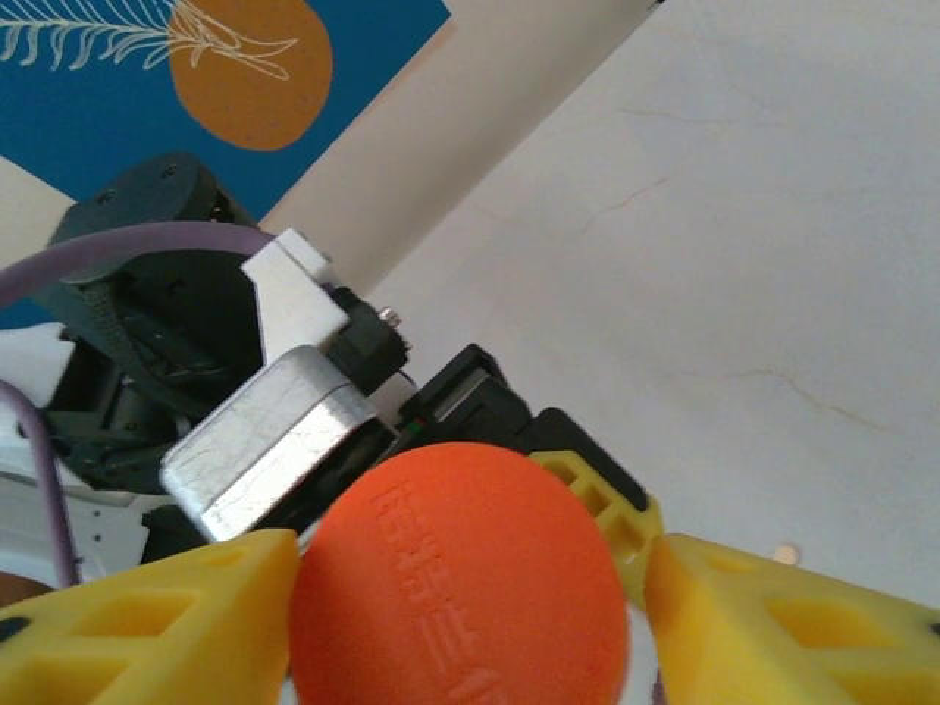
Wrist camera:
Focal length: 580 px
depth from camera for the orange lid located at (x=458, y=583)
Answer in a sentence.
The depth is 7.9 centimetres.

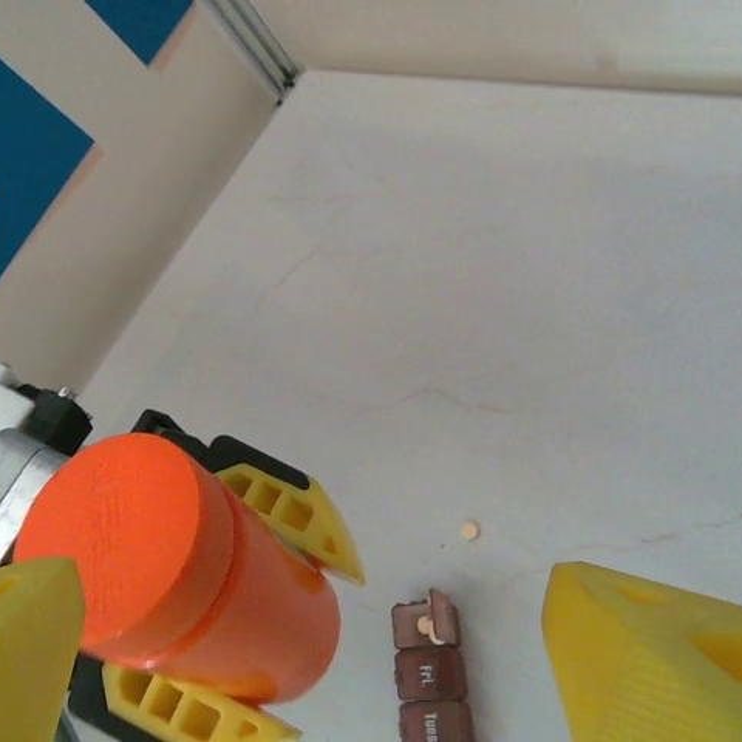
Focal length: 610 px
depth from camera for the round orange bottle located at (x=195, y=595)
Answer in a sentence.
The depth is 12.8 centimetres.

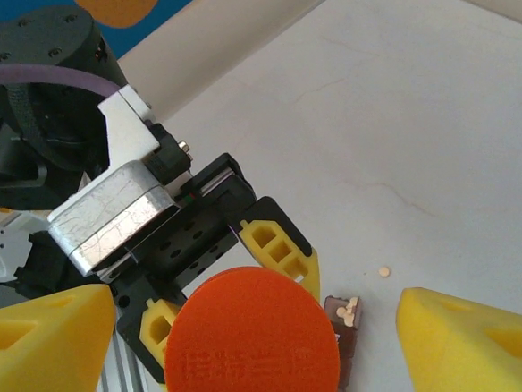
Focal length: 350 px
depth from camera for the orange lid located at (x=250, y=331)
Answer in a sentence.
The depth is 9.9 centimetres.

